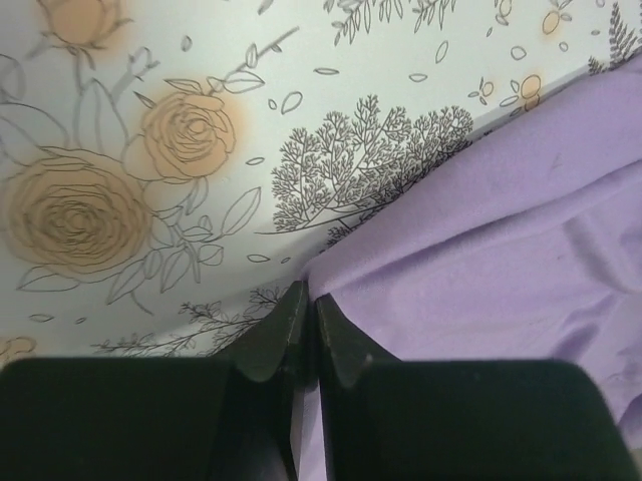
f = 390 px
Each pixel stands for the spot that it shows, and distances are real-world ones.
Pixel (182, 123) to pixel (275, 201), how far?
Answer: Somewhere around 41 mm.
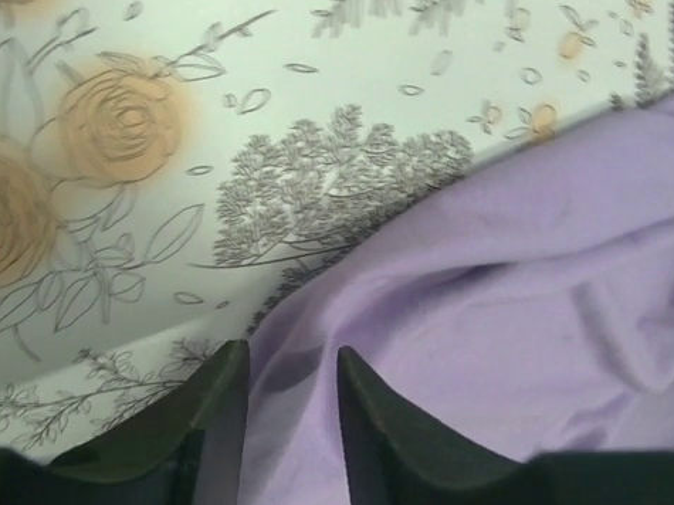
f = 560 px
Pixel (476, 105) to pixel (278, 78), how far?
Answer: Somewhere around 69 mm.
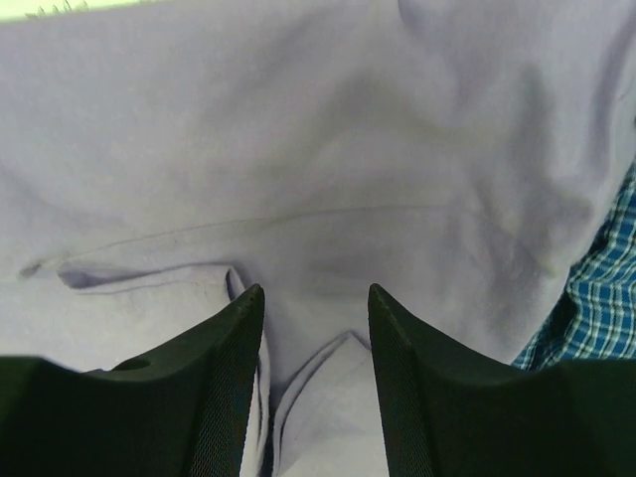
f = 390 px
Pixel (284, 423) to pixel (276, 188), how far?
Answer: Somewhere around 133 mm.
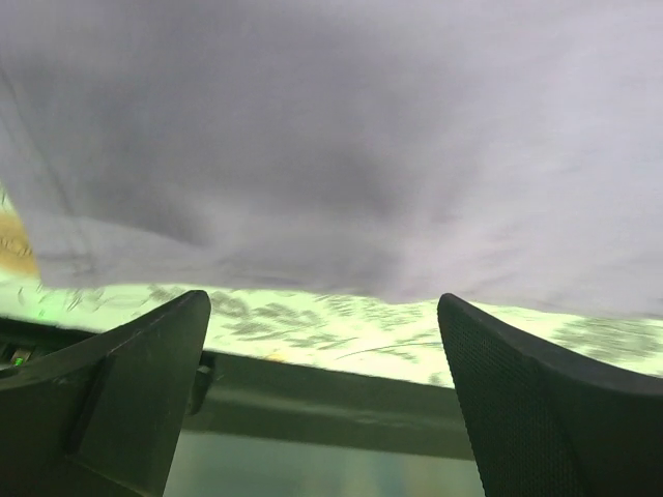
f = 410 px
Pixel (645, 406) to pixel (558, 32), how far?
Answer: Somewhere around 106 mm.
